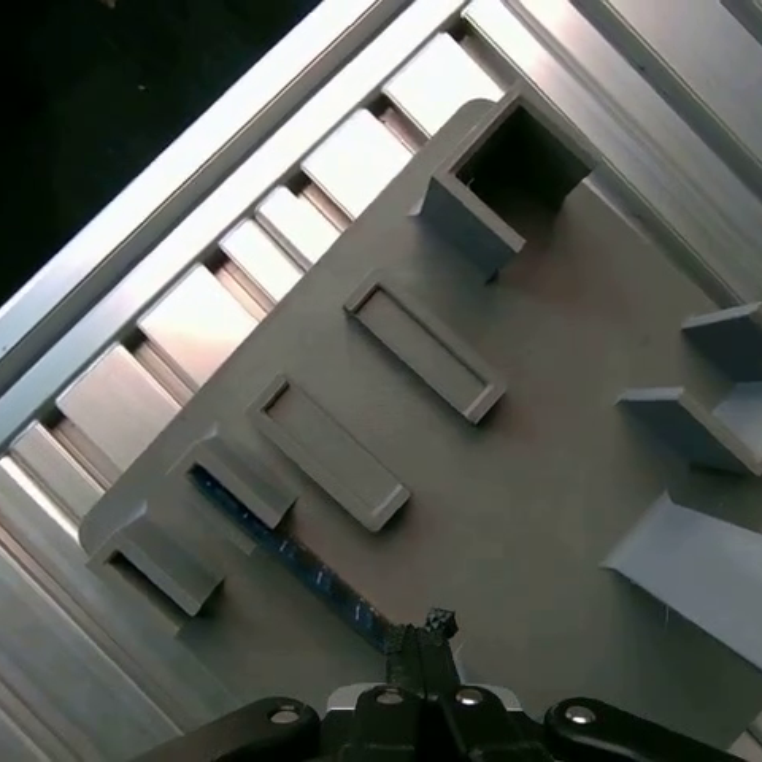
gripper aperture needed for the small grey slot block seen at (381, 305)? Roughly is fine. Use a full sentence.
The small grey slot block seen at (381, 305) is roughly 2 cm across.
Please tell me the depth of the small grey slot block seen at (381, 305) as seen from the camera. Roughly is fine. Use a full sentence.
The small grey slot block seen at (381, 305) has a depth from the camera of 20 cm.
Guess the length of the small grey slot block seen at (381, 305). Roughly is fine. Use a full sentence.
Based on the photo, the length of the small grey slot block seen at (381, 305) is estimated at 6 cm.
